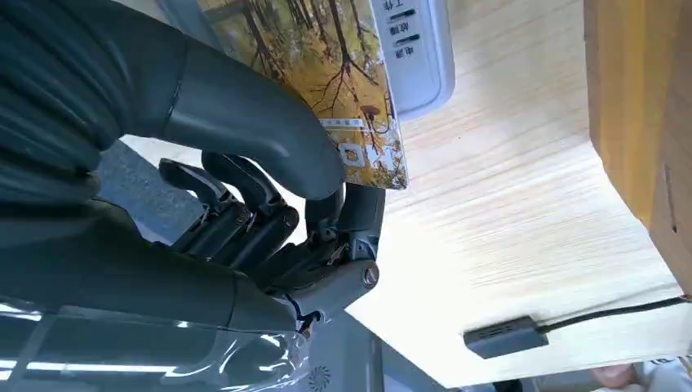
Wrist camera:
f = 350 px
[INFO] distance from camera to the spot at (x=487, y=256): 0.258 meters
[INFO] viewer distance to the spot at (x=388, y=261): 0.263 meters
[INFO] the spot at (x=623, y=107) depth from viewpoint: 0.123 meters
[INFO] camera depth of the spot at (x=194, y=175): 0.149 meters
